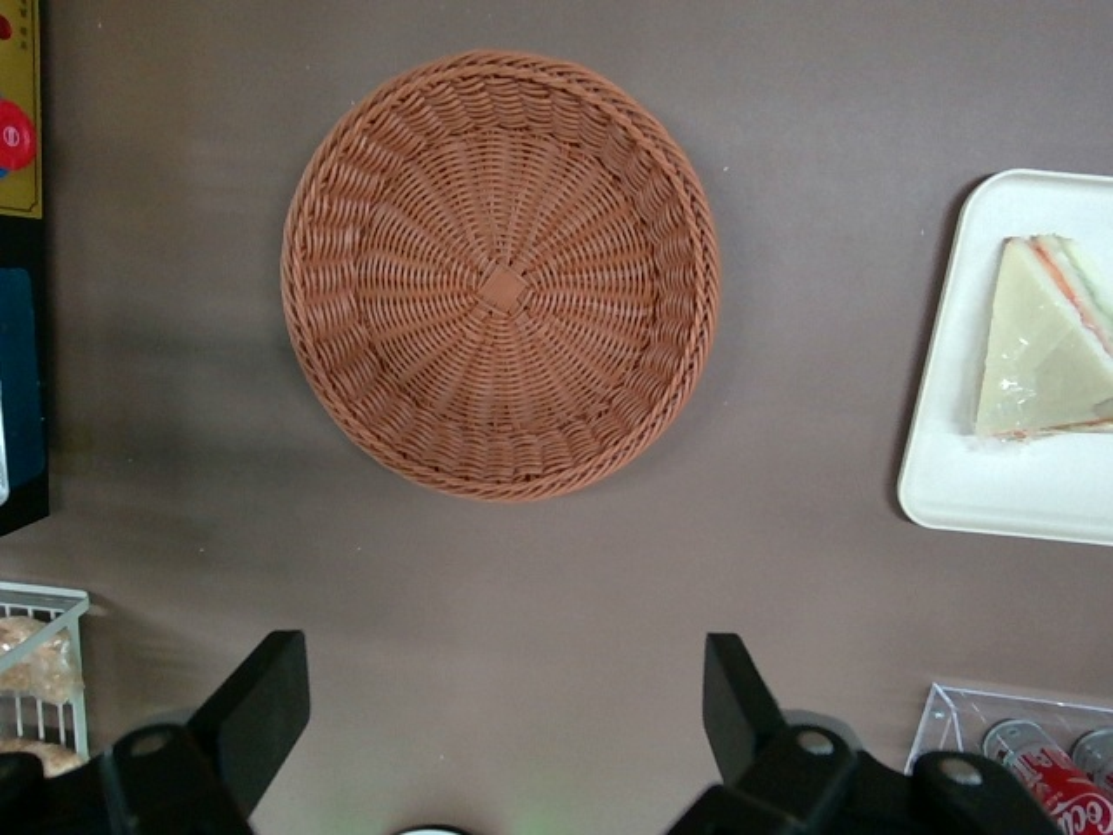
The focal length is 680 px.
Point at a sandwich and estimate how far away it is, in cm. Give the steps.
Position in the image: (1039, 340)
Edges: (1043, 235), (1043, 434)
Apparent size = 434 - 235 = 199 px
Physical size ≈ 14.1 cm
Depth = focal length * physical size / apparent size = 680 * 14.1 / 199 = 48.2 cm
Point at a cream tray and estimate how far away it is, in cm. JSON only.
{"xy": [974, 486], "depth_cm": 52.5}
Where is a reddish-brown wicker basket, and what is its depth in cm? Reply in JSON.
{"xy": [499, 275], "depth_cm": 48.6}
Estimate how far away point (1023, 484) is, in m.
0.523
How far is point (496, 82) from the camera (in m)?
0.423
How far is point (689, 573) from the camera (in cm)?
55.5
